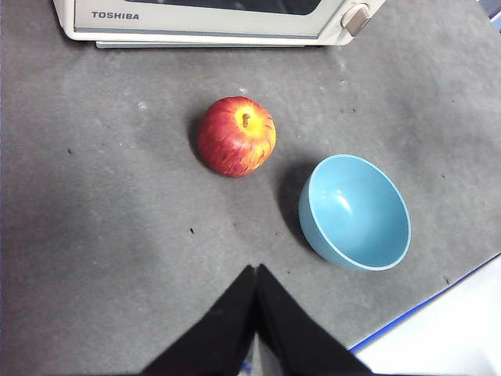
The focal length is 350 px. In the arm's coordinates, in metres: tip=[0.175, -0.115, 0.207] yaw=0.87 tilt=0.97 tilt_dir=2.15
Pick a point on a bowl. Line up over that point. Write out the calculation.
Bowl: pixel (354, 215)
Spot straight below the gripper: (161, 349)
Gap right in the picture: about 0.196 m
Gap up in the picture: about 0.149 m
Picture right, in the arm's axes = (cos(yaw), sin(yaw)) = (cos(0.87), sin(0.87)) = (0.645, 0.764)
Picture up, in the arm's axes = (-sin(yaw), cos(yaw)) = (-0.764, 0.645)
Move = gap right * picture right + gap up * picture up = 0.196 * (0.645, 0.764) + 0.149 * (-0.764, 0.645) = (0.013, 0.246) m
Goal = tip + move = (0.175, -0.115) + (0.013, 0.246) = (0.188, 0.131) m
Distance to move = sqrt(0.013^2 + 0.246^2) = 0.246 m
Lined up before the move (within 0.02 m)? 0.246 >= 0.02, so no
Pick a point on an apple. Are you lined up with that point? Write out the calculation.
Apple: pixel (237, 135)
Spot straight below the gripper: (161, 349)
Gap right in the picture: about 0.031 m
Gap up in the picture: about 0.169 m
Picture right, in the arm's axes = (cos(yaw), sin(yaw)) = (cos(0.87), sin(0.87)) = (0.645, 0.764)
Picture up, in the arm's axes = (-sin(yaw), cos(yaw)) = (-0.764, 0.645)
Move = gap right * picture right + gap up * picture up = 0.031 * (0.645, 0.764) + 0.169 * (-0.764, 0.645) = (-0.109, 0.133) m
Goal = tip + move = (0.175, -0.115) + (-0.109, 0.133) = (0.066, 0.018) m
Distance to move = sqrt((-0.109)^2 + 0.133^2) = 0.172 m
Lined up (within 0.02 m)? 0.172 >= 0.02, so no
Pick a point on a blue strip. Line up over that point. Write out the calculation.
Blue strip: pixel (373, 337)
Spot straight below the gripper: (161, 349)
Gap right in the picture: about 0.210 m
Gap up in the picture: about 0.023 m
Picture right, in the arm's axes = (cos(yaw), sin(yaw)) = (cos(0.87), sin(0.87)) = (0.645, 0.764)
Picture up, in the arm's axes = (-sin(yaw), cos(yaw)) = (-0.764, 0.645)
Move = gap right * picture right + gap up * picture up = 0.210 * (0.645, 0.764) + 0.023 * (-0.764, 0.645) = (0.118, 0.175) m
Goal = tip + move = (0.175, -0.115) + (0.118, 0.175) = (0.293, 0.060) m
Distance to move = sqrt(0.118^2 + 0.175^2) = 0.211 m
Lined up before the move (within 0.02 m)? 0.211 >= 0.02, so no
